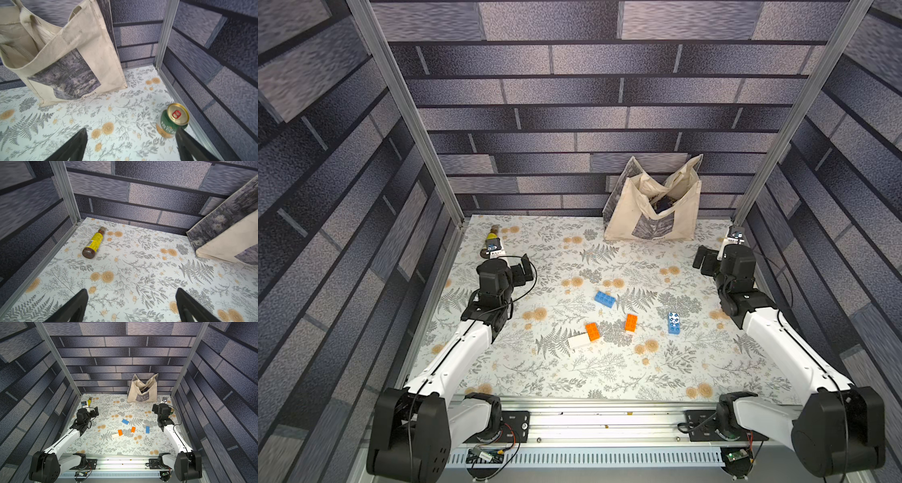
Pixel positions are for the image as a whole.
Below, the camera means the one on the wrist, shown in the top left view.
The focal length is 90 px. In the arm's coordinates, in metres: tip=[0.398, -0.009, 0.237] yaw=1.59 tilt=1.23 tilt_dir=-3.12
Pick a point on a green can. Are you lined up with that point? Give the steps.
Green can: pixel (173, 120)
Where the gripper would land, going straight down: (130, 159)
Error right in the image ≈ 0.101 m
Error up in the image ≈ 0.058 m
Image right, in the arm's axes = (cos(yaw), sin(yaw)) = (cos(1.59), sin(1.59)) = (-0.019, 1.000)
Image up, in the arm's axes = (-sin(yaw), cos(yaw)) = (-1.000, -0.019)
Move = error right · image right + error up · image up = 0.101 · (-0.019, 1.000) + 0.058 · (-1.000, -0.019) = (-0.060, 0.100) m
Target = tip + move = (0.398, -0.009) + (-0.060, 0.100) = (0.338, 0.091) m
Length of the move = √((-0.060)² + 0.100²) = 0.117 m
Lined up (within 0.02 m)? 0.117 ≥ 0.02, so no
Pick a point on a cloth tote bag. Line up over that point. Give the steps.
Cloth tote bag: pixel (72, 67)
Where the gripper would land, going straight down: (130, 159)
Error right in the image ≈ -0.152 m
Error up in the image ≈ 0.155 m
Image right, in the arm's axes = (cos(yaw), sin(yaw)) = (cos(1.59), sin(1.59)) = (-0.019, 1.000)
Image up, in the arm's axes = (-sin(yaw), cos(yaw)) = (-1.000, -0.019)
Move = error right · image right + error up · image up = -0.152 · (-0.019, 1.000) + 0.155 · (-1.000, -0.019) = (-0.152, -0.155) m
Target = tip + move = (0.398, -0.009) + (-0.152, -0.155) = (0.246, -0.164) m
Length of the move = √((-0.152)² + (-0.155)²) = 0.217 m
Lined up already (within 0.02 m)? 0.217 ≥ 0.02, so no
